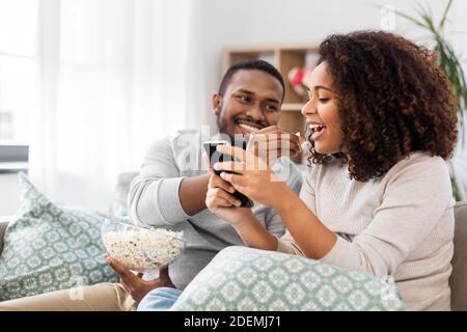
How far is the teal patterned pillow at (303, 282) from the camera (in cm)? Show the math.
Edges: (170, 308), (406, 308)
Real span ≈ 37.7 cm
Apparent span = 406 − 170 = 236 px
Focal length ≈ 630 px
Depth = focal length × real span / apparent span = 630 × 37.7 / 236 = 100.6 cm
